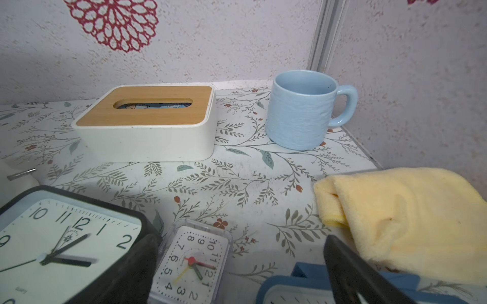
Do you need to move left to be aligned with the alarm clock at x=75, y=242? Yes
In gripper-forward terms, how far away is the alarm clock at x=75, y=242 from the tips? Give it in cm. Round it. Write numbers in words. Three centimetres
